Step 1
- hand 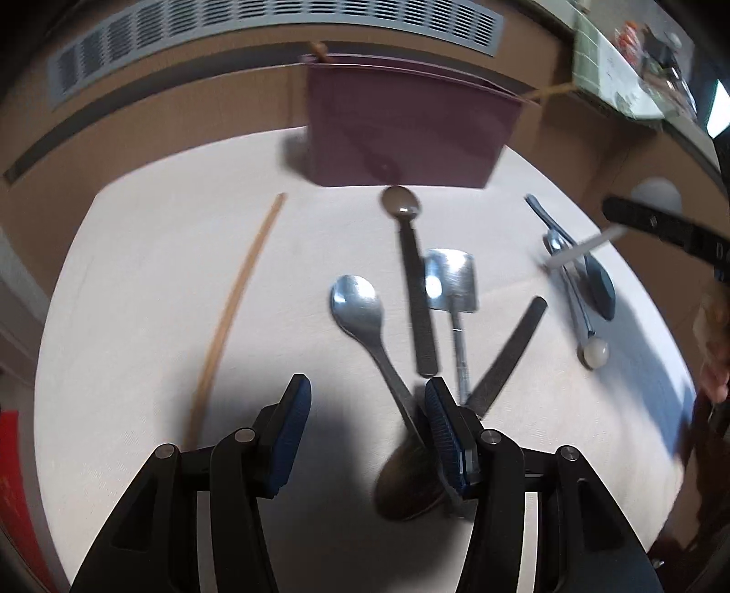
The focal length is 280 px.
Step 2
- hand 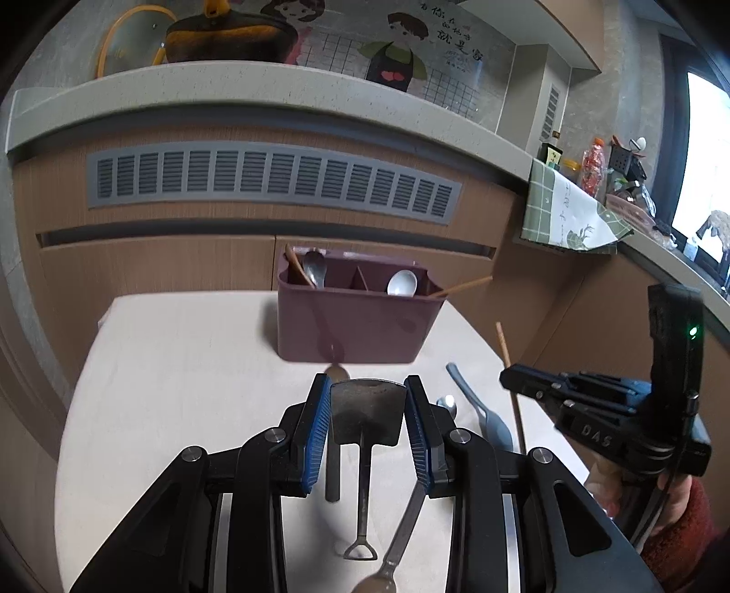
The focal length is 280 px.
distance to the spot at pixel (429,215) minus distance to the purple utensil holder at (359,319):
151 mm.
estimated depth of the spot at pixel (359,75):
691 mm.
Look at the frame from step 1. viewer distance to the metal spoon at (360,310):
149 mm.
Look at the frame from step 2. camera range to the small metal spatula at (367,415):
115 mm.
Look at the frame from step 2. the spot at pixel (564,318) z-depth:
744 mm.
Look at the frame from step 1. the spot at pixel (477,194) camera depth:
241 mm.
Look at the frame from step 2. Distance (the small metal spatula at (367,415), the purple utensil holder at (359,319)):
187 mm.
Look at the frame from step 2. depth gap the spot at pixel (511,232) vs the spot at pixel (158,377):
301 mm.
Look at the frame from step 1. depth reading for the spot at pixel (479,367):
140 mm.
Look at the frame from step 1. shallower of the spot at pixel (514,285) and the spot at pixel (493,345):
The spot at pixel (493,345).
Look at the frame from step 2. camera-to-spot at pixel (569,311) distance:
727 mm.
